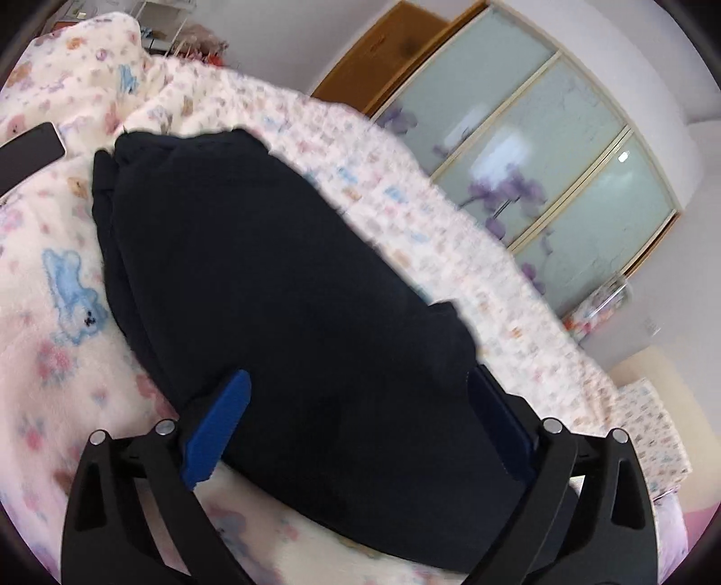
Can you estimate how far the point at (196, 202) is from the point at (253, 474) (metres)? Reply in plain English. The 3D distance between the point at (253, 474) and the point at (196, 202) comes to 0.15 metres.
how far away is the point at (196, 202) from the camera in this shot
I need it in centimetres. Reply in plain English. The distance from the camera to the point at (196, 202) is 14 centimetres.
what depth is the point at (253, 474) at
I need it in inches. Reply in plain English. The point at (253, 474) has a depth from the camera of 4 inches.
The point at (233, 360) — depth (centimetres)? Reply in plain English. The point at (233, 360) is at a depth of 11 centimetres.
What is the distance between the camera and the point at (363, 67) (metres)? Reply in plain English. The range from the camera to the point at (363, 67) is 2.21 metres.
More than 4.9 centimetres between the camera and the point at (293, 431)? Yes.
